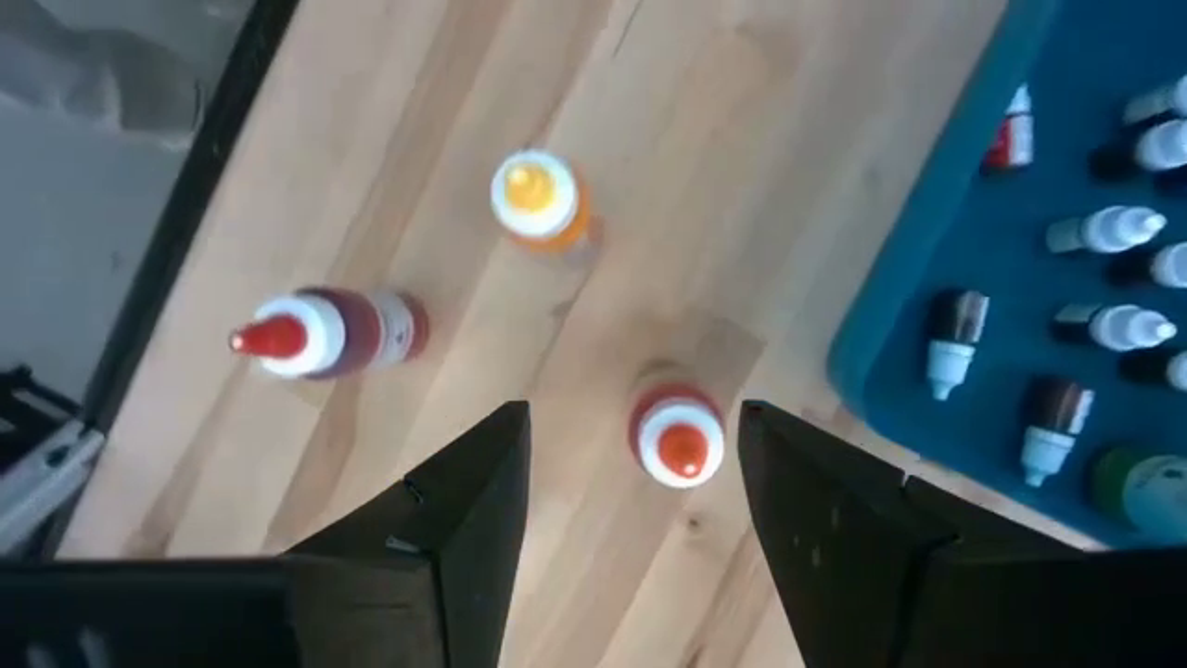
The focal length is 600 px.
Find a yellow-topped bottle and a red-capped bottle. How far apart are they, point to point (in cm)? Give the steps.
Yellow-topped bottle: pixel (535, 197), depth ≈ 18.9 cm
Red-capped bottle: pixel (325, 333), depth ≈ 20.2 cm
Difference in the image plane ≈ 8.3 cm
Depth difference = 20.2 − 18.9 = 1.3 cm
Straight-line distance = √(difference in the image plane² + depth difference²) = √(8.3² + 1.3²) = 8.4 cm
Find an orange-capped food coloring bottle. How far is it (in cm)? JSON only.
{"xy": [677, 436], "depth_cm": 18.7}
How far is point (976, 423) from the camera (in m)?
0.275
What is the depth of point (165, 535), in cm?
30.8
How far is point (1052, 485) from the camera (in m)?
0.274
